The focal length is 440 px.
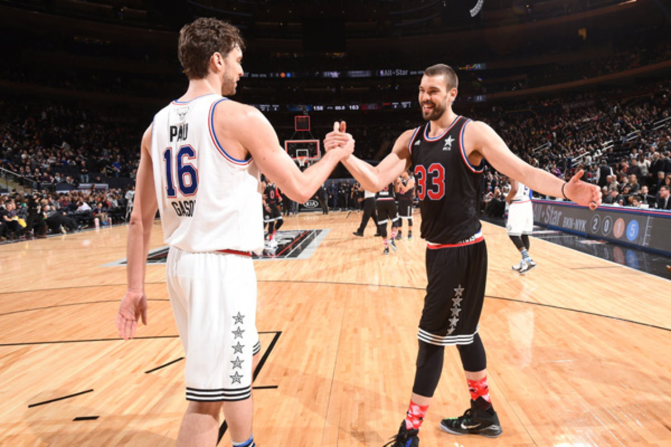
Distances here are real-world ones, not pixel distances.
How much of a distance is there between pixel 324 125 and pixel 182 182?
3601cm

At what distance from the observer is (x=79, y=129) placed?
26734 mm

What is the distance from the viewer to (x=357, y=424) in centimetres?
284

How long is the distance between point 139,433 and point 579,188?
2.98 metres

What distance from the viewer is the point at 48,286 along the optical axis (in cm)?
771

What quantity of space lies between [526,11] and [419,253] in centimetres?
2927

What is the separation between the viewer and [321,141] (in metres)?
36.3

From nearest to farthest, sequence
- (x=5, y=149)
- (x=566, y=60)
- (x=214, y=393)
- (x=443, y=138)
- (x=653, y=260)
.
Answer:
1. (x=214, y=393)
2. (x=443, y=138)
3. (x=653, y=260)
4. (x=5, y=149)
5. (x=566, y=60)

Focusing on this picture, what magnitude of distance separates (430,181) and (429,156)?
149 mm

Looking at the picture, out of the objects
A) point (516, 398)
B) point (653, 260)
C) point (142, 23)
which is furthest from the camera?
point (142, 23)

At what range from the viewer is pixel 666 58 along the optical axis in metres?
25.2

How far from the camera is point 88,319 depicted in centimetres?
556

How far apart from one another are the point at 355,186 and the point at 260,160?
2337cm

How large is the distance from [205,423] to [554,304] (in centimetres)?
513

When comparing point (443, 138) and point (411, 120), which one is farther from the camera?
point (411, 120)

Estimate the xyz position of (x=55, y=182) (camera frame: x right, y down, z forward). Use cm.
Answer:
(-1264, -183, 1969)

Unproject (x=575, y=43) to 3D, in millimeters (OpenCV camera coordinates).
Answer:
(17871, -13419, 32500)

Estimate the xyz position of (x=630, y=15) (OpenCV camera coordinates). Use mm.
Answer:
(19670, -13890, 29125)

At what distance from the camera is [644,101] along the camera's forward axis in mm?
25750

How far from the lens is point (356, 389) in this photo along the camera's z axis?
335 centimetres

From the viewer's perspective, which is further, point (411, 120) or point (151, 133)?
point (411, 120)

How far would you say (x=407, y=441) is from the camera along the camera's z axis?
2457mm

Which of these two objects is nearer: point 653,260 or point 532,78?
point 653,260
